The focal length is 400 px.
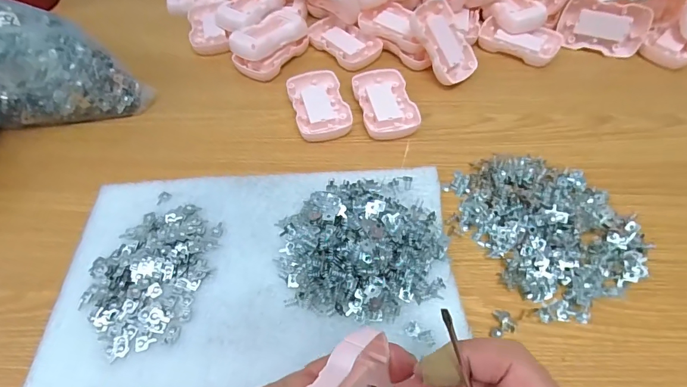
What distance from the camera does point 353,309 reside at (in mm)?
296

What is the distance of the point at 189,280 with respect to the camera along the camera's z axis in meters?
0.314

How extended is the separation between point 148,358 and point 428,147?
0.967 feet

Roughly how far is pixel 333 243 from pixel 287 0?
37.0 centimetres

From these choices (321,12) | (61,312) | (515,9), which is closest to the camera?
(61,312)

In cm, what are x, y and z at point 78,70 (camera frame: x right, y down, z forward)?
(-25.5, -11.8, 38.8)

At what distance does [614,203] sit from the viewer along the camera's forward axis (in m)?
0.360

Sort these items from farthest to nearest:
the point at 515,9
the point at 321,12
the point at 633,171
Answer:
1. the point at 321,12
2. the point at 515,9
3. the point at 633,171

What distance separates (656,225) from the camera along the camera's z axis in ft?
1.135

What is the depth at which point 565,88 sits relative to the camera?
1.465ft

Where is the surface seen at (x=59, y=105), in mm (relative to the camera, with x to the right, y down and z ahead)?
(-287, -89, 409)

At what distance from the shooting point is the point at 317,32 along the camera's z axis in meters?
0.489

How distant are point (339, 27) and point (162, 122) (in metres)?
0.238

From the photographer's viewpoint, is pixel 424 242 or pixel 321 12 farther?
pixel 321 12

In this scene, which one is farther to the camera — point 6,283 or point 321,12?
point 321,12

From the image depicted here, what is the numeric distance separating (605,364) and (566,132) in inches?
8.66

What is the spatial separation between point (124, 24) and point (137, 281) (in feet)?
1.399

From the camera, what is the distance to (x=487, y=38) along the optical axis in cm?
47.6

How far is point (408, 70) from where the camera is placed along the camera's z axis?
45.9 centimetres

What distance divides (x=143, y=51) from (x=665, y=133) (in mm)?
585

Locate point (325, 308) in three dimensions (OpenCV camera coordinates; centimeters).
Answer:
(-1.3, 8.4, 29.5)

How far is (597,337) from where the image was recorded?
0.959ft
